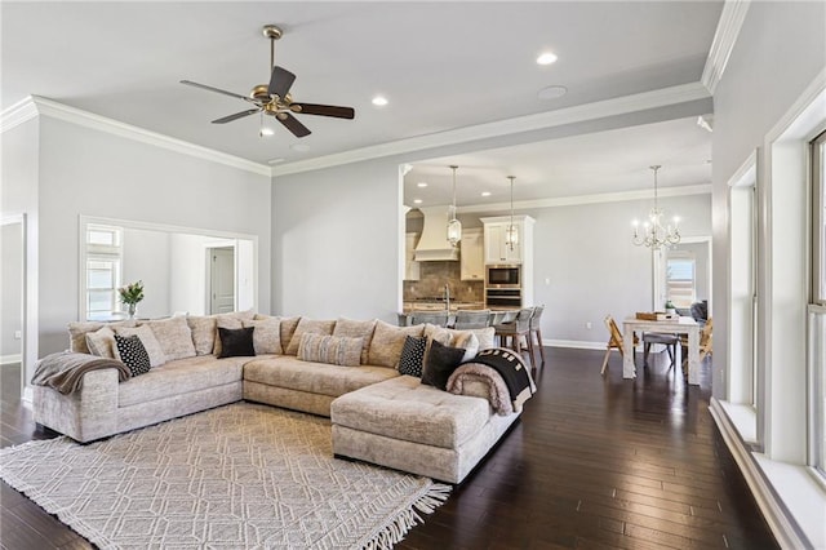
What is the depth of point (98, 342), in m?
3.96
